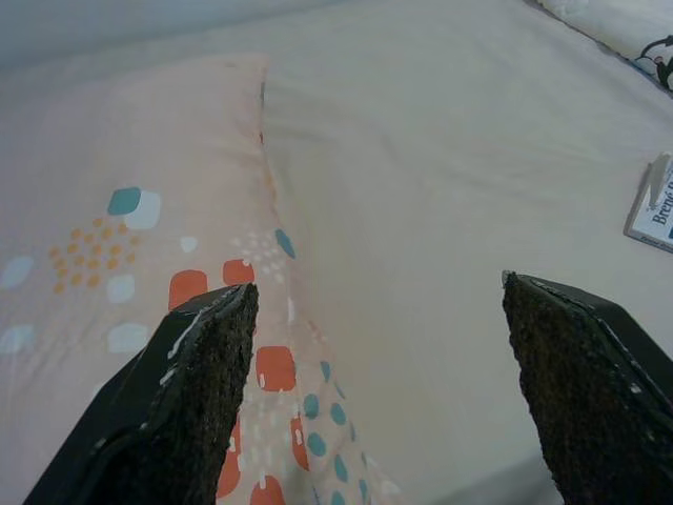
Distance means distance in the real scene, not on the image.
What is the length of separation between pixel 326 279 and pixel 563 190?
313 mm

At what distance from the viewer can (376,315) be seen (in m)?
0.425

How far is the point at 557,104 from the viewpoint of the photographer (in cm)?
62.9

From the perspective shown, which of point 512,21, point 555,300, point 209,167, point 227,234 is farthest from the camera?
point 512,21

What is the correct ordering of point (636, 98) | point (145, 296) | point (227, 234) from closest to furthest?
point (145, 296)
point (227, 234)
point (636, 98)

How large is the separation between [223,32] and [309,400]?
0.831 m

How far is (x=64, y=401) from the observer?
24.0 cm

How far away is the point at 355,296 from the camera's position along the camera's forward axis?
0.438m

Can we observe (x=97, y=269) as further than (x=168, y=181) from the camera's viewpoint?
No

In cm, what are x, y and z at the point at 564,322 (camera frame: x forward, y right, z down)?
(7.9, 4.2, 1.2)

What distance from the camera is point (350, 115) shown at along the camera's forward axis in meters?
0.631

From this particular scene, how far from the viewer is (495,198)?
0.516 metres

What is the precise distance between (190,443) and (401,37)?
86.2 cm

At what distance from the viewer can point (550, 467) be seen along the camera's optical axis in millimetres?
83

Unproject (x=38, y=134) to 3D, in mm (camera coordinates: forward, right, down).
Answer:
(396, -283, -114)

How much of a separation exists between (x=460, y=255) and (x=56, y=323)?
1.215 feet

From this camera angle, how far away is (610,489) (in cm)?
6.6

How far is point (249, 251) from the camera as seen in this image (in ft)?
1.026

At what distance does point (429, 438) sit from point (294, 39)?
74.7cm

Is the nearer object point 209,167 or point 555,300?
point 555,300

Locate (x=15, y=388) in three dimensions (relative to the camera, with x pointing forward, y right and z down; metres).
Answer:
(0.248, -0.190, 0.078)

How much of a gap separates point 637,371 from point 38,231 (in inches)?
14.52
